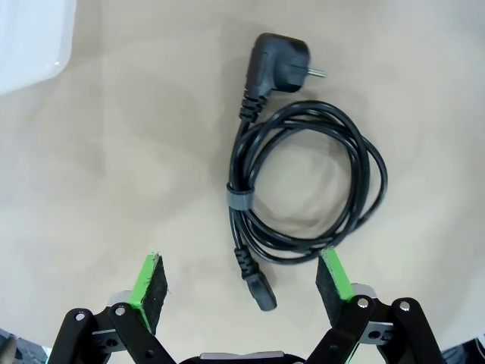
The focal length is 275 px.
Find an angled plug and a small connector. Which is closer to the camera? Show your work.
Angled plug: at (280, 62), depth ≈ 15.3 cm
Small connector: at (261, 291), depth ≈ 22.5 cm
Comparison: 15.3 < 22.5
Closer: angled plug
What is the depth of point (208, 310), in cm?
25.4
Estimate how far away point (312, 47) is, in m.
0.18
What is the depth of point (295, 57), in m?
0.15
